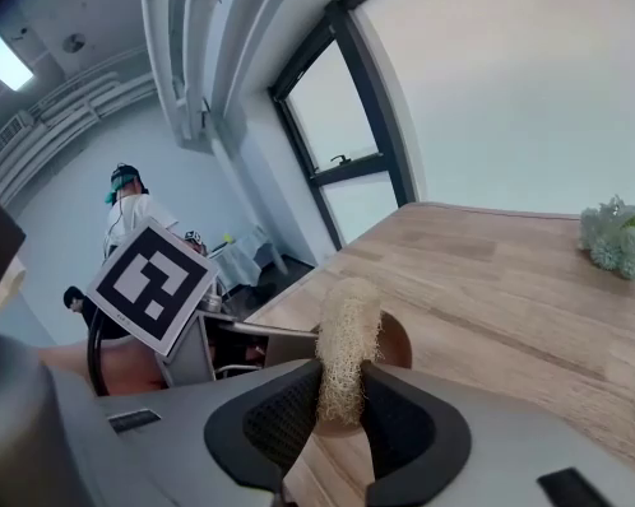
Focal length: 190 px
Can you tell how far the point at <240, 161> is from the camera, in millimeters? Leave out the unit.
1925

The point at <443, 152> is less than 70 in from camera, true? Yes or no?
yes

